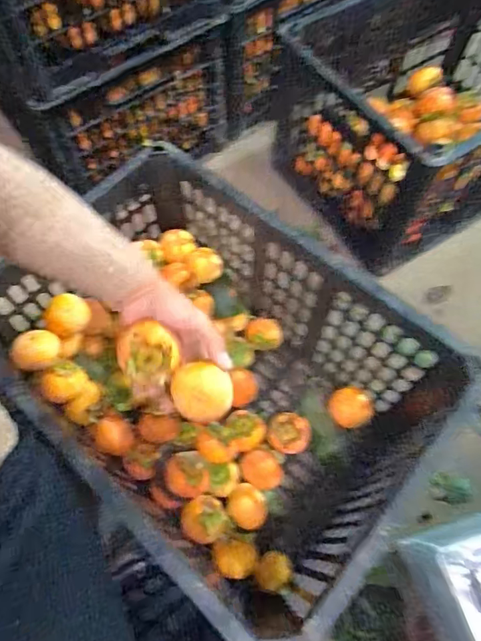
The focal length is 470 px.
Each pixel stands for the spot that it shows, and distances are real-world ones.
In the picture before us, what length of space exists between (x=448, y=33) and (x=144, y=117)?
68.4 cm

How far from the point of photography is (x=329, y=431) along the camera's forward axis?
71.0 cm

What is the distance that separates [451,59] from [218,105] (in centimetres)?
53.7

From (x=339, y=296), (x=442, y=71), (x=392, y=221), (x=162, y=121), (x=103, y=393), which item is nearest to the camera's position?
(x=339, y=296)

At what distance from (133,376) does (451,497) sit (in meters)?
0.519

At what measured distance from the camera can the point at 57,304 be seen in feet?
2.021

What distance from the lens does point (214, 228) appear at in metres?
0.667

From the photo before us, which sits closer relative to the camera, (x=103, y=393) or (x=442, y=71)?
(x=103, y=393)

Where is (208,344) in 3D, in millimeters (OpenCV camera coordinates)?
(-31, 22, 448)

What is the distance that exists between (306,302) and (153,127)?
1.500ft

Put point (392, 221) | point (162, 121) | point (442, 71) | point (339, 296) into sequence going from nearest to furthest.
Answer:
1. point (339, 296)
2. point (392, 221)
3. point (162, 121)
4. point (442, 71)

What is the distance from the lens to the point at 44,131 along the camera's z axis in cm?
68.5

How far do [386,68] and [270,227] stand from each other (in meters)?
0.624

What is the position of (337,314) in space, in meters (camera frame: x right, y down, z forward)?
(0.122, -0.009, 0.606)

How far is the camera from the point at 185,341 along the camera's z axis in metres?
0.465

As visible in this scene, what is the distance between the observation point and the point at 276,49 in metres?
0.887

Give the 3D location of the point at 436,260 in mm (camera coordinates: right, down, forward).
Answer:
(354, -109, 862)

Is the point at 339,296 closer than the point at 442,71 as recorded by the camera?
Yes

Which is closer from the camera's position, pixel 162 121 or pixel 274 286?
pixel 274 286

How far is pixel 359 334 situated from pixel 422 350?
0.093 m

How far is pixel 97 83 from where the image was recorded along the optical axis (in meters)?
0.683

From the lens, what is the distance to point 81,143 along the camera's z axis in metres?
0.753

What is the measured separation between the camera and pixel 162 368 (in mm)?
438
